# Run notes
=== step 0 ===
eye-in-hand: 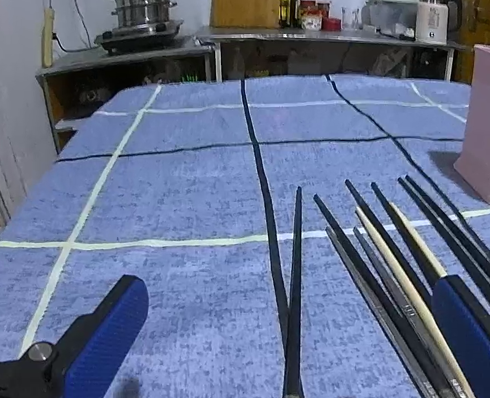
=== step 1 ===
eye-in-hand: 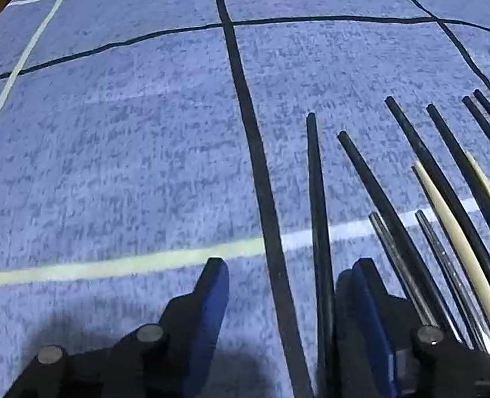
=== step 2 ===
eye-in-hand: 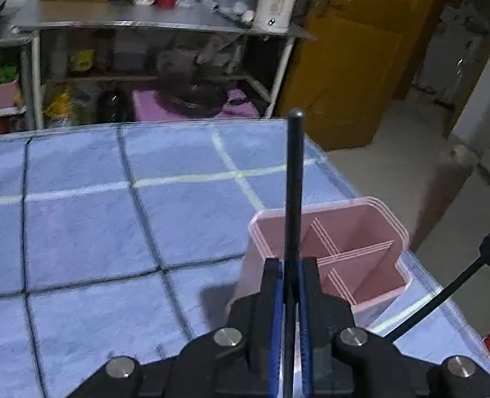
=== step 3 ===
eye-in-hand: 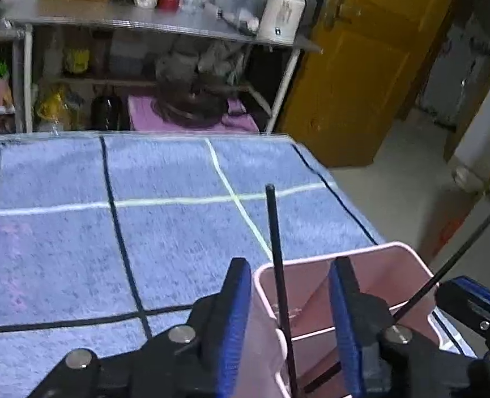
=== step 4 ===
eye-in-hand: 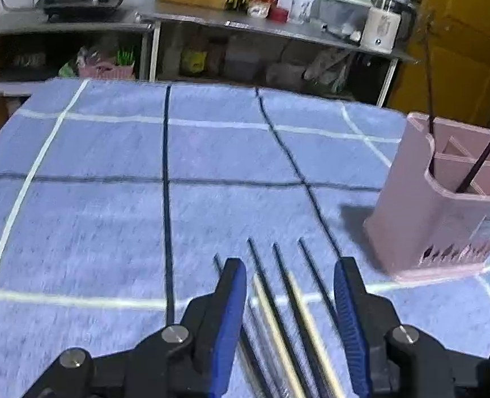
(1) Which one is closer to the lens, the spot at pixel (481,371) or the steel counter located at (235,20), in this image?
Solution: the spot at pixel (481,371)
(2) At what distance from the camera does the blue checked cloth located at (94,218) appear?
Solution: 12.5 inches
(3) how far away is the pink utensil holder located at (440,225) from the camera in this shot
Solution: 10.8 inches
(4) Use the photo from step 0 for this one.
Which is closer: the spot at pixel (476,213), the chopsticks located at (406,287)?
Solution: the chopsticks located at (406,287)
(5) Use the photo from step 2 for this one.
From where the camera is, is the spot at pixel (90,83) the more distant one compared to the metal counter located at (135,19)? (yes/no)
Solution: yes
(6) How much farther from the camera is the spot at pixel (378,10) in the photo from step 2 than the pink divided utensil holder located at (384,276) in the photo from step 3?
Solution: 46.7 inches
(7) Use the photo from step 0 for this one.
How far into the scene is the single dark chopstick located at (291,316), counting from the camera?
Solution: 7.7 inches
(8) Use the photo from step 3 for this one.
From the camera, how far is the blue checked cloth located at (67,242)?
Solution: 13.6 inches
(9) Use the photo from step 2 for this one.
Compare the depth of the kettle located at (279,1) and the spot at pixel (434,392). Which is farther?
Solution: the kettle located at (279,1)
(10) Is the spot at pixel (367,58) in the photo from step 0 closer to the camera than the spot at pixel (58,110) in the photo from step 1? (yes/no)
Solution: no
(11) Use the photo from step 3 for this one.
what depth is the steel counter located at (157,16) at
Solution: 43.4 inches
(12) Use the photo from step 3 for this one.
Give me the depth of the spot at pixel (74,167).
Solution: 17.0 inches
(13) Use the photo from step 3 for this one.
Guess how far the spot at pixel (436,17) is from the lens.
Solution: 59.3 inches
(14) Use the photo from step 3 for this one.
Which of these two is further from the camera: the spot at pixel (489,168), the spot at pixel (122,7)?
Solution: the spot at pixel (489,168)
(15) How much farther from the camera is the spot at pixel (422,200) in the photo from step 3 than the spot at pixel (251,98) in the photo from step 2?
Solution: 16.9 inches
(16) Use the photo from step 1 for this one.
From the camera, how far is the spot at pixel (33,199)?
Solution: 5.8 inches
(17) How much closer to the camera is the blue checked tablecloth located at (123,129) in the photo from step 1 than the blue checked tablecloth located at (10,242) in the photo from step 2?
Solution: 7.5 inches
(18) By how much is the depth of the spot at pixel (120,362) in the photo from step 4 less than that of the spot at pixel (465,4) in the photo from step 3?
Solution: 97.8 inches
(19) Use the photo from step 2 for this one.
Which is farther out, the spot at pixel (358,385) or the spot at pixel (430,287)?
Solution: the spot at pixel (430,287)
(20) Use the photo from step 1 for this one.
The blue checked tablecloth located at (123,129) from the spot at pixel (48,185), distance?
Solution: 1.9 inches
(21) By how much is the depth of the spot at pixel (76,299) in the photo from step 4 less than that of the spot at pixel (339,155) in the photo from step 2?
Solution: 70.9 inches
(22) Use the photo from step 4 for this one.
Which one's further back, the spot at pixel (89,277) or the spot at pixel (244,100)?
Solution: the spot at pixel (244,100)
